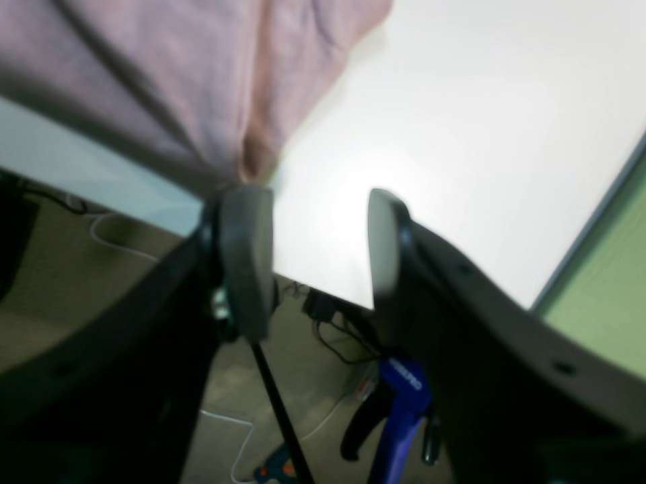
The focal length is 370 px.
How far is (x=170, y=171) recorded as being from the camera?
0.123m

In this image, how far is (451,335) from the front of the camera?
7.4 cm

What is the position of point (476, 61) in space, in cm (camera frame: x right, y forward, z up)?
(6.3, 15.2, 7.4)

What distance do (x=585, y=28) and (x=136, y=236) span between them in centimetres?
81.4

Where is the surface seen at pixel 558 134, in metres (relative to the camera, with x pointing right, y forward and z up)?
(0.115, 0.182, 0.053)

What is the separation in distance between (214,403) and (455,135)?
1.035 meters

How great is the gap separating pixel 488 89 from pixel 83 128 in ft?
0.508

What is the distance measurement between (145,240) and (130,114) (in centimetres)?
75.8

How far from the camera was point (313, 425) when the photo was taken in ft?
3.749

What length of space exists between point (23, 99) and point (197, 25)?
55 mm

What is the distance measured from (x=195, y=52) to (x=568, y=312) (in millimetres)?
239

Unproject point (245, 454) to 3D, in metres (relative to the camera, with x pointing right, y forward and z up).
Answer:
(-0.232, 1.090, -0.632)

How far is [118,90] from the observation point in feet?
0.364

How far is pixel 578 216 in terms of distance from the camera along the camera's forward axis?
207 mm

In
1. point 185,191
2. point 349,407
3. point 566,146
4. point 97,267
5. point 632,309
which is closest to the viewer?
point 185,191

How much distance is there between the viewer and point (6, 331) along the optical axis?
2.472 ft

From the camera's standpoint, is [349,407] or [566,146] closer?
[566,146]

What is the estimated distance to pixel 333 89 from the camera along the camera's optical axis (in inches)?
5.28

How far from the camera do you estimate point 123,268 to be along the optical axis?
31.49 inches

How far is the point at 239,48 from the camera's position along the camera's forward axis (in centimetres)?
11.8

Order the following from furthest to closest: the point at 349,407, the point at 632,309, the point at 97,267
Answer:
the point at 349,407, the point at 97,267, the point at 632,309

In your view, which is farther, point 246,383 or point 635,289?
point 246,383

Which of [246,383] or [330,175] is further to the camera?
[246,383]
